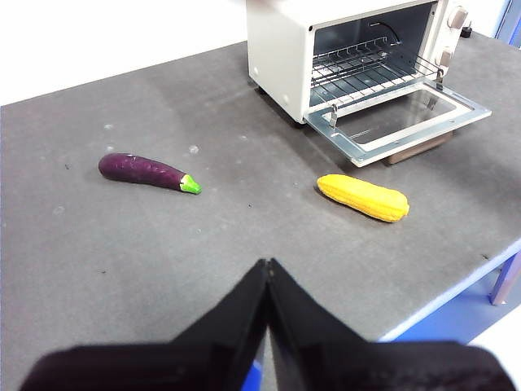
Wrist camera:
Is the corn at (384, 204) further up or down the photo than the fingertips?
up
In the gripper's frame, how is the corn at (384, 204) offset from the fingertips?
159 mm to the right; 115 mm down; 363 mm forward
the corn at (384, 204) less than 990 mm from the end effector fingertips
yes
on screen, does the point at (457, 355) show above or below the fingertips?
below
